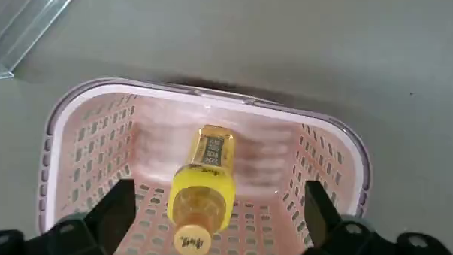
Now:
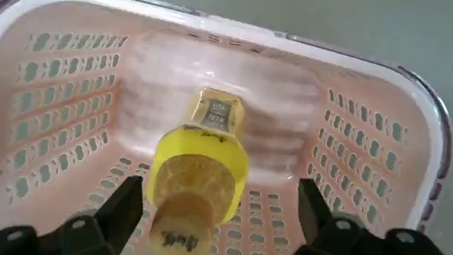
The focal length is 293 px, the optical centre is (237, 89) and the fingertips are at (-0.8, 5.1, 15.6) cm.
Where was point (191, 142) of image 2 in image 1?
[195, 177]
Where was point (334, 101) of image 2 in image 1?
[305, 130]
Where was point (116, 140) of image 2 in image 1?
[136, 170]
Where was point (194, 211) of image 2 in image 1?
[199, 223]
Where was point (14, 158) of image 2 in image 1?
[72, 194]
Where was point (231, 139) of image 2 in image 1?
[222, 172]
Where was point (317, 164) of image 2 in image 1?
[295, 179]
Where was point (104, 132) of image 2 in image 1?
[126, 166]
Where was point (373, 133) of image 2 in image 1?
[328, 157]
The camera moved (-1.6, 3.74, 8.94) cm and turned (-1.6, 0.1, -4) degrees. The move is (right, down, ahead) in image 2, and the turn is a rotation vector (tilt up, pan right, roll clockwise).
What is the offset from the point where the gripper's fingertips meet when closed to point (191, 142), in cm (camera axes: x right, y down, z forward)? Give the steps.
Match in image 1: (195, 177)
Lens distortion: small
Corrected for the turn = (195, 177) rotated by (1.6, -0.1, 4) degrees = (189, 165)
Shift in y = 165 - 142 = 23 px
Pixels from centre = 165 - 89 = 76 px
Depth = (focal length × move down - pixels from centre × move ahead) / shift = (293 × 3.74 - 76 × 8.94) / 23 = (1095.82 - 679.44) / 23 = 416.38 / 23 = 18.1 cm
Right of the camera = (x - centre x) × depth / focal length = (191 - 237) × 18.1 / 293 = -2.8 cm
Down from the camera = (y - centre y) × depth / focal length = (142 - 89) × 18.1 / 293 = 3.3 cm
From the fingertips = (right, down, depth) - fingertips = (-2.8, 3.3, 18.1) - (-0.8, 5.1, 15.6) = (-2.0, -1.8, 2.5) cm
Would closing now pinch that exact spot? no
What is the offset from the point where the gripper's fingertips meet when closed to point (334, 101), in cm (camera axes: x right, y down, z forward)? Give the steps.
Match in image 1: (305, 130)
Lens distortion: small
Corrected for the turn = (305, 130) rotated by (1.6, -0.1, 4) degrees = (301, 126)
Shift in x = 301 - 334 = -33 px
Pixels from centre = 301 - 237 = 64 px
Depth = (focal length × move right - pixels from centre × move ahead) / shift = (293 × (-1.6) - 64 × 8.94) / (-33) = (-468.8 - 572.16) / (-33) = -1040.96 / (-33) = 31.5 cm
Right of the camera = (x - centre x) × depth / focal length = (334 - 237) × 31.5 / 293 = 10.4 cm
Down from the camera = (y - centre y) × depth / focal length = (101 - 89) × 31.5 / 293 = 1.3 cm
From the fingertips = (right, down, depth) - fingertips = (10.4, 1.3, 31.5) - (-0.8, 5.1, 15.6) = (11.2, -3.8, 15.9) cm
Would closing now pinch that exact spot? no
